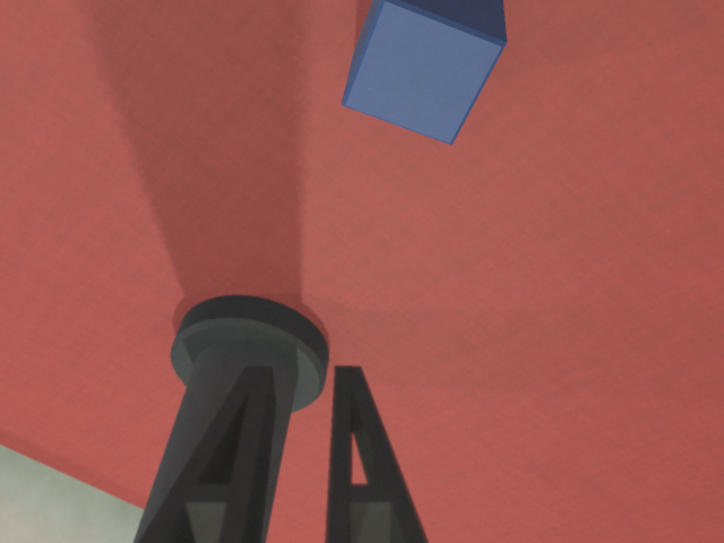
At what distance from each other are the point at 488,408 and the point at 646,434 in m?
0.10

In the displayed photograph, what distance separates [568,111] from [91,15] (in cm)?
19.5

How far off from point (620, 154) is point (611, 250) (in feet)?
0.18

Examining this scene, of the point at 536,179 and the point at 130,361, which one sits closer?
the point at 536,179

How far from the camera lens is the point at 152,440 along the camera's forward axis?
1.648 feet

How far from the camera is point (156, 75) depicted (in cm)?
29.5

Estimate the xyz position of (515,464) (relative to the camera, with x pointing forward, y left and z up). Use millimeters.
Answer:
(475, -104, -130)

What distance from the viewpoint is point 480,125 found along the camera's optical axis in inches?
11.62

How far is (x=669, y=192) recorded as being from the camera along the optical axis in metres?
0.31

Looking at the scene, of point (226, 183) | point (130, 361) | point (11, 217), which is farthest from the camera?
point (130, 361)

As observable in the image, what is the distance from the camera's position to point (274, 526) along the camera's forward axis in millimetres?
578

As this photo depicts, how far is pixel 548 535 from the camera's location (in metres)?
0.54

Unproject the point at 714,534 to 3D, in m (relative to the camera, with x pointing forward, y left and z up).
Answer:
(0.513, -0.257, -0.192)

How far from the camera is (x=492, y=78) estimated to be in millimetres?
280

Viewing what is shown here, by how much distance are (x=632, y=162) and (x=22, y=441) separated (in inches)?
18.28

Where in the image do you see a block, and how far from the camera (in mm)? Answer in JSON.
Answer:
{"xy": [424, 62], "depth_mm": 232}

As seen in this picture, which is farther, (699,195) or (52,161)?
(52,161)

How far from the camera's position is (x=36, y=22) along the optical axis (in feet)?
0.93
